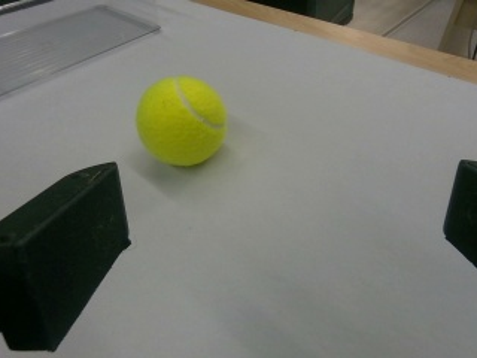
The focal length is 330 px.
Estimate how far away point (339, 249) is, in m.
0.204
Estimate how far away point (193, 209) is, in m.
0.230
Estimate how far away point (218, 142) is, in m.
0.242
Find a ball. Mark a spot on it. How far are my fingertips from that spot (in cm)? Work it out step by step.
Where the fingertips would meet: at (287, 197), depth ~ 11.2 cm
Ball: at (181, 120), depth ~ 21.7 cm
Ahead = object depth - fingertip depth = 21.7 - 11.2 = 10.5 cm
Right of the fingertips ~ -6.3 cm
Down from the fingertips ~ -4.6 cm
Total distance = sqrt(ahead**2 + right**2 + down**2) = sqrt(10.5**2 + (-6.3)**2 + (-4.6)**2) = 13.1 cm
